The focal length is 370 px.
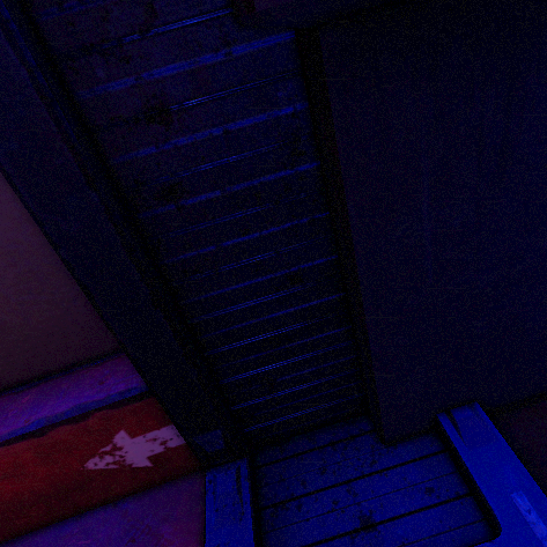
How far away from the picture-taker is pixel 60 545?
12.0 ft

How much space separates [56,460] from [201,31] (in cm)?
354

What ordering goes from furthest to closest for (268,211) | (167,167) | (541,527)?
(541,527) → (268,211) → (167,167)

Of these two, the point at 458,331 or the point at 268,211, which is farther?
the point at 458,331

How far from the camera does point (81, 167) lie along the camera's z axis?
73.2 inches

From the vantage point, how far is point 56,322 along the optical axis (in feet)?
10.7

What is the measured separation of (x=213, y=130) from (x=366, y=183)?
35.7 inches

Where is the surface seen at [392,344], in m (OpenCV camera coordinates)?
(0.88, 0.51, 2.74)

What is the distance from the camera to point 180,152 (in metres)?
2.09

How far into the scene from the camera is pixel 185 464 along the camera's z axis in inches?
147

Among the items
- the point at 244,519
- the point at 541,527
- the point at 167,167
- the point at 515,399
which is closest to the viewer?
the point at 167,167

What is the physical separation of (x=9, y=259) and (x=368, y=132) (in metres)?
2.77

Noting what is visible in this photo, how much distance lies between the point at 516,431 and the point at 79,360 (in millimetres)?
3961

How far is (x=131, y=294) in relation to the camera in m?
2.33

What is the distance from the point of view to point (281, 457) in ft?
12.0

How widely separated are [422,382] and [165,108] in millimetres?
2747

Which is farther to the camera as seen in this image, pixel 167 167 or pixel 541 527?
pixel 541 527

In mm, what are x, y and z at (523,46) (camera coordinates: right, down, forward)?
(1218, -1108, 1697)

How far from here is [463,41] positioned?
5.39 feet

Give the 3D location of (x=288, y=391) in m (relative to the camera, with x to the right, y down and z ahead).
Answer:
(0.14, 1.04, 3.39)

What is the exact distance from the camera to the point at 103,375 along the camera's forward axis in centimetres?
339

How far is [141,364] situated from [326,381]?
1613 millimetres

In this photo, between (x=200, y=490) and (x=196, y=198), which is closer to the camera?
(x=196, y=198)
